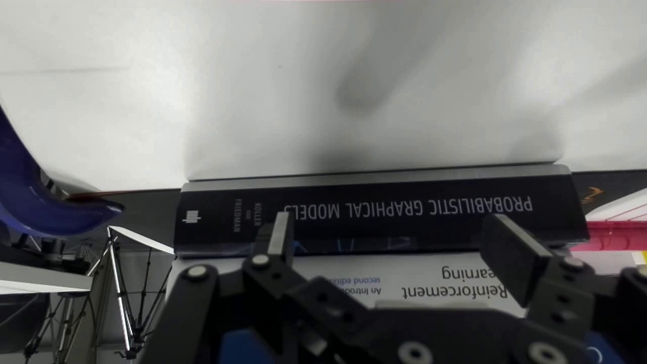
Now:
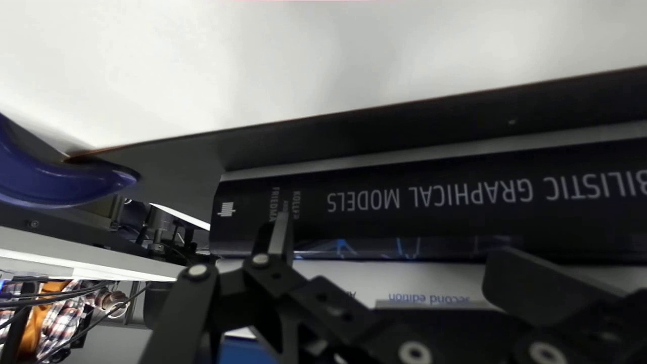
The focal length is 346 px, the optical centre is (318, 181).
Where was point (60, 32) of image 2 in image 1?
[146, 144]
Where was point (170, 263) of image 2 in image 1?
[69, 273]
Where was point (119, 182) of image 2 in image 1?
[109, 214]
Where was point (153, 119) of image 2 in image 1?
[167, 180]
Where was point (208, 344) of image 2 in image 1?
on the gripper
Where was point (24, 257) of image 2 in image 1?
out of view
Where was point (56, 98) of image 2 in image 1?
[103, 167]
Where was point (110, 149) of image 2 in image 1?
[114, 192]
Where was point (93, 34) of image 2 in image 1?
[167, 146]
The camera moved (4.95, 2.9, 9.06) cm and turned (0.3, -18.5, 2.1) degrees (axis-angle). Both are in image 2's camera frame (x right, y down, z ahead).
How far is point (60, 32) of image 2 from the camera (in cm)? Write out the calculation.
Match in image 1: (146, 144)
Lens distortion: small
Corrected for the turn = (146, 144) rotated by (-0.3, 18.5, -2.1) degrees = (269, 153)
Shift in x = 269 - 60 = 209 px
Pixels from centre = 269 - 318 = -49 px
Depth = (focal length · move right - pixels from centre · move ahead) / shift = (346 · 4.95 - (-49) · 9.06) / 209 = (1712.7 - (-443.94)) / 209 = 2156.64 / 209 = 10.3 cm
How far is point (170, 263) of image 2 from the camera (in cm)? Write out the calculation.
Match in image 1: (69, 273)
Lens distortion: small
Corrected for the turn = (69, 273) rotated by (-0.3, 18.5, -2.1) degrees = (213, 267)
Shift in x = 213 - 170 = 43 px
Pixels from centre = 213 - 318 = -105 px
Depth = (focal length · move right - pixels from centre · move ahead) / shift = (346 · 4.95 - (-105) · 9.06) / 43 = (1712.7 - (-951.3)) / 43 = 2664 / 43 = 62.0 cm
